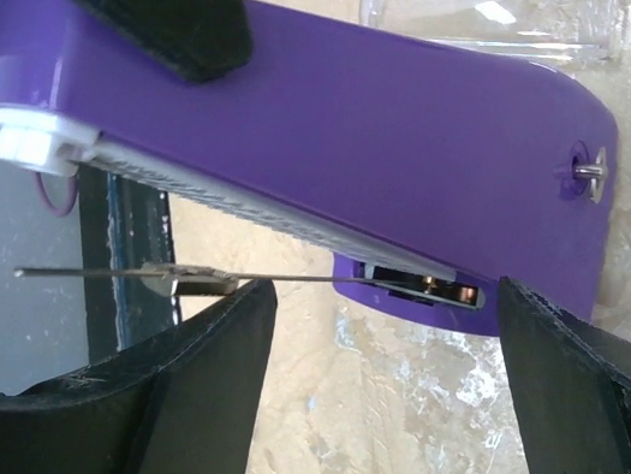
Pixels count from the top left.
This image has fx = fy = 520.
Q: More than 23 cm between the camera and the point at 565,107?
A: no
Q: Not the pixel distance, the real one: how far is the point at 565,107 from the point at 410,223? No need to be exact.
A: 8 cm
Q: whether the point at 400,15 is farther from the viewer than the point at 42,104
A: yes
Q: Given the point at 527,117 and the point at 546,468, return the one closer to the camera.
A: the point at 546,468
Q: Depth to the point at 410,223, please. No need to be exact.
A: 13 cm
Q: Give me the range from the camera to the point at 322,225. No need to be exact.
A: 12 cm
